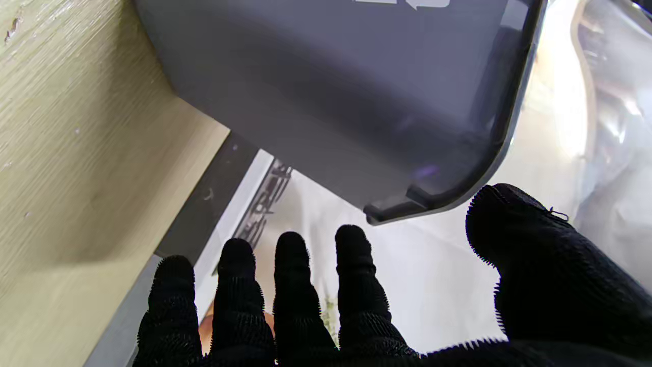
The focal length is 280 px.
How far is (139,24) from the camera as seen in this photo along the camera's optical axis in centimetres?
19.7

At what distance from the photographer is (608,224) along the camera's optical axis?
1.946 feet

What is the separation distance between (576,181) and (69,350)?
89.9 centimetres

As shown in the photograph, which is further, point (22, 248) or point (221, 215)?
point (221, 215)

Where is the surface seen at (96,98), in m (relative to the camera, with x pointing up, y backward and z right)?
(0.061, -0.195, -0.155)

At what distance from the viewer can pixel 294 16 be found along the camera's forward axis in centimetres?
15.3

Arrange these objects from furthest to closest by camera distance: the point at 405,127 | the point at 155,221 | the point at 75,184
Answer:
the point at 155,221 > the point at 75,184 > the point at 405,127

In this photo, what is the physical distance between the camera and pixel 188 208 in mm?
492

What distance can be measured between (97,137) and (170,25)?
0.350ft

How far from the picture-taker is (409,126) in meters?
0.162

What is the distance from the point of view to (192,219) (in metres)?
0.488

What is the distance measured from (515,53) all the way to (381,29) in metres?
0.093

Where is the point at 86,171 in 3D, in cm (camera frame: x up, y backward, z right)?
(1.2, -22.3, -18.5)

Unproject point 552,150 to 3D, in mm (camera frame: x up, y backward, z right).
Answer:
(72, -575, 494)

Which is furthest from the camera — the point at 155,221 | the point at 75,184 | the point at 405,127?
the point at 155,221

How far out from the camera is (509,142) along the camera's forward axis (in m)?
0.156

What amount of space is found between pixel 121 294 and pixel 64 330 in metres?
0.114

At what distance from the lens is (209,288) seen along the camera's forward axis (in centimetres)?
45.9

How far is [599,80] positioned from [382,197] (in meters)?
0.798

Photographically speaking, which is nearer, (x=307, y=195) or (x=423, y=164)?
(x=423, y=164)

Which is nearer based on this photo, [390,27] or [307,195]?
[390,27]

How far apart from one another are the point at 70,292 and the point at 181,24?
0.299 metres

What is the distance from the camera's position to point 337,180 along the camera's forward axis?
10.56 inches
